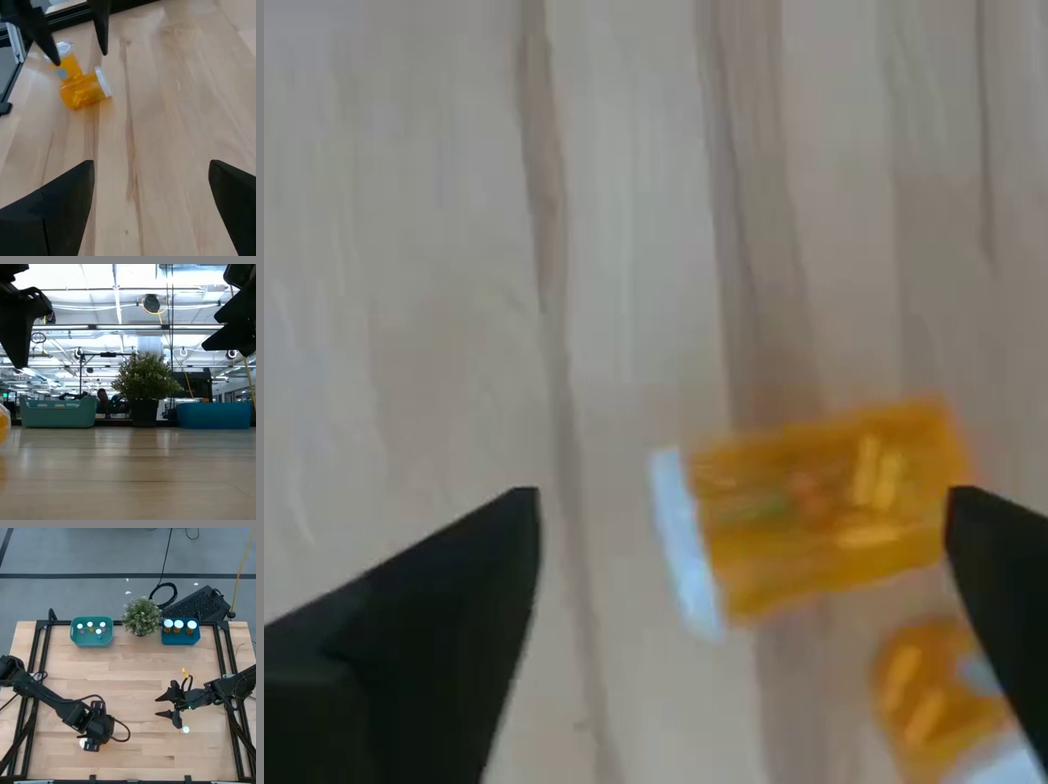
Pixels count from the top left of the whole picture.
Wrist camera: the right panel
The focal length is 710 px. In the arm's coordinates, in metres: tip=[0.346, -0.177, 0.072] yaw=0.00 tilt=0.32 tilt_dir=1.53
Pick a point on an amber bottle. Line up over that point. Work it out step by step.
Amber bottle: pixel (809, 512)
Going straight down, the gripper lands at: (721, 466)
Error right in the image ≈ 0.021 m
Error up in the image ≈ -0.011 m
Image right, in the arm's axes = (cos(yaw), sin(yaw)) = (cos(0.00), sin(0.00)) = (1.000, 0.000)
Image up, in the arm's axes = (-sin(yaw), cos(yaw)) = (0.000, 1.000)
Move = error right * image right + error up * image up = 0.021 * (1.000, 0.000) + (-0.011) * (0.000, 1.000) = (0.021, -0.011) m
Goal = tip + move = (0.346, -0.177) + (0.021, -0.011) = (0.367, -0.188) m
Length of the move = sqrt(0.021^2 + (-0.011)^2) = 0.024 m
Lined up before the move (within 0.02 m)? 0.024 >= 0.02, so no
